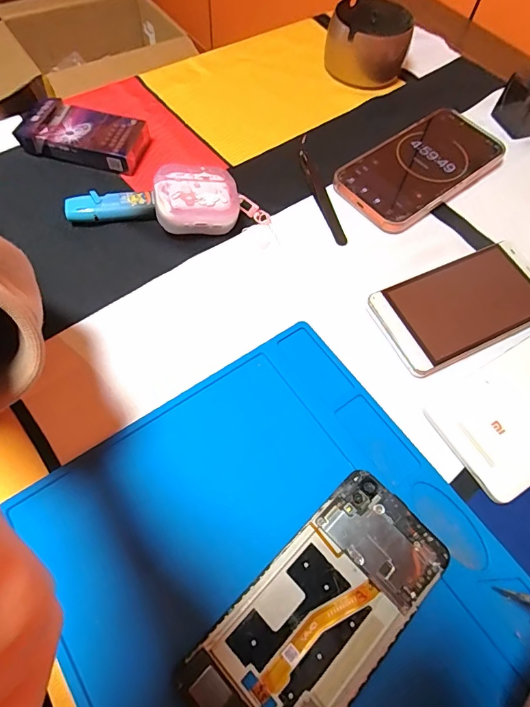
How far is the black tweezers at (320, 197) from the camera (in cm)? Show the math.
Opposite edges: (300, 143), (341, 246)
Actual size parallel to the image plane ≈ 9.8 cm
Size in pixels = √((341 - 300)² + (246 - 143)²) = 111 px
Focal length ≈ 420 px
Distance = focal length × actual size / size in pixels = 420 × 9.8 / 111 = 37.1 cm
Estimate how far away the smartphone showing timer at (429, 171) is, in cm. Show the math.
Opposite edges: (356, 210), (479, 127)
Actual size parallel to the image plane ≈ 13.7 cm
Size in pixels = √((479 - 356)² + (210 - 127)²) = 148 px
Distance = focal length × actual size / size in pixels = 420 × 13.7 / 148 = 38.9 cm
